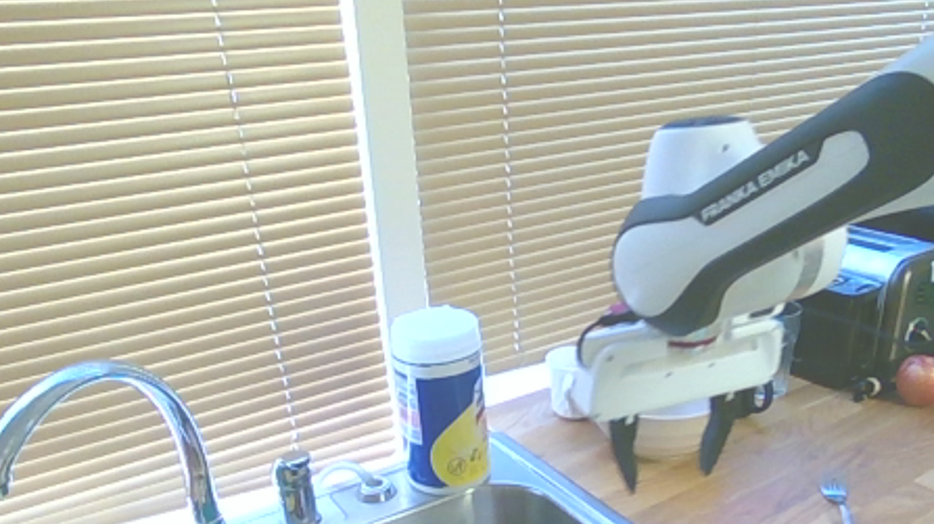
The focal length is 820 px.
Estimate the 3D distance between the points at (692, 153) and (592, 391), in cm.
21.5
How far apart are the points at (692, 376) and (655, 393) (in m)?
0.039
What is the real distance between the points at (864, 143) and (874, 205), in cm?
3.4
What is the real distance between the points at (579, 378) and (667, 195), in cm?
17.7
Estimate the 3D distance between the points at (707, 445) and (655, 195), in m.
0.277
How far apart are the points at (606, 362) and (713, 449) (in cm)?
17.7
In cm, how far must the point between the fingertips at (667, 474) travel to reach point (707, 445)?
4.9
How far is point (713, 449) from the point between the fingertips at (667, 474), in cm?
5.1
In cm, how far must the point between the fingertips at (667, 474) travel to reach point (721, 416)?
8.0
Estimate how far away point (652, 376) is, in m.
0.732
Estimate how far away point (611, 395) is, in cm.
72.6
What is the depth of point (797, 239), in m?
0.472
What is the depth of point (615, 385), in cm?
72.2
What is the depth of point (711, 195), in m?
0.510
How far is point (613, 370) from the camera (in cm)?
71.4
